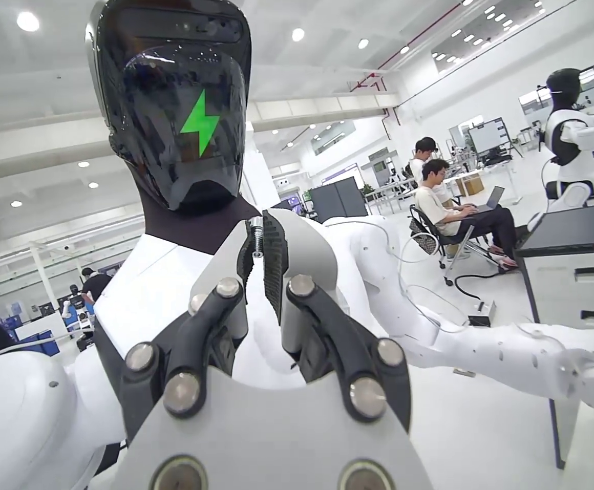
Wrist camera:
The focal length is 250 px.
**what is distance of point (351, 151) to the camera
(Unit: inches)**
It's roughly 255.8 in from the lens.

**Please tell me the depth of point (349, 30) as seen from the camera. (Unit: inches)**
That's 164.0 in.

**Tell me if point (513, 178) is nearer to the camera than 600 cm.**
Yes

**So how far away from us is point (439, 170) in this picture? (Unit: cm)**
Depth: 259.3 cm.

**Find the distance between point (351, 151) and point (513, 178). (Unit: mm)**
That's roughly 3579 mm.

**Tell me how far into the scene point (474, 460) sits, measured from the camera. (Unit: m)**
Its depth is about 1.039 m.

